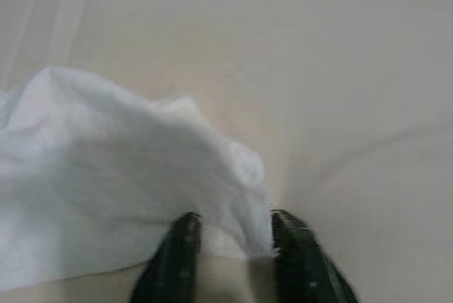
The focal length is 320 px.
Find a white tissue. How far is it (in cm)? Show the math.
Pixel: (80, 213)
Edge pixels: (89, 73), (118, 268)
Size in the image = sqrt((118 - 89)**2 + (268 - 73)**2) = 197 px
Real size ~ 6.2 cm
Depth = focal length * real size / size in the image = 320 * 6.2 / 197 = 10.1 cm
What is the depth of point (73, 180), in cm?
10.9
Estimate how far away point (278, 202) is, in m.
0.111
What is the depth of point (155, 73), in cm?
13.6
